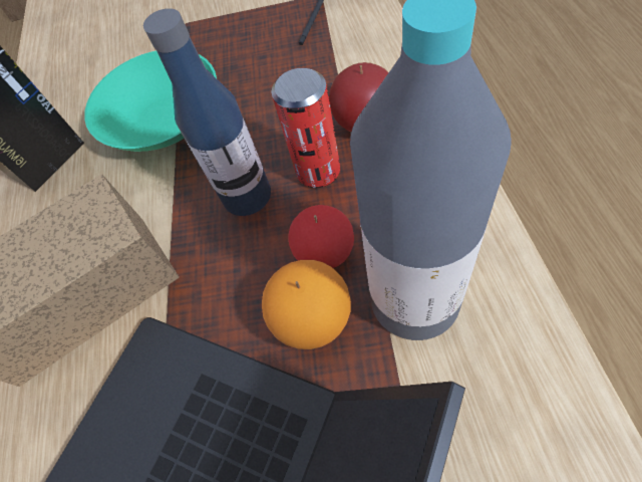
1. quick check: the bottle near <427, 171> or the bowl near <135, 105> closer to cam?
the bottle
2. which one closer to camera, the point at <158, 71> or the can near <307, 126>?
the can near <307, 126>
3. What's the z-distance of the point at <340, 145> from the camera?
approximately 571mm
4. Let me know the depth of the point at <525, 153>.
approximately 1344mm
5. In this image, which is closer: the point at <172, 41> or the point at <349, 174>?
the point at <172, 41>
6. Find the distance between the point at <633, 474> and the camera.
approximately 365mm
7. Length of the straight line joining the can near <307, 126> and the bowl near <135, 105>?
approximately 326mm
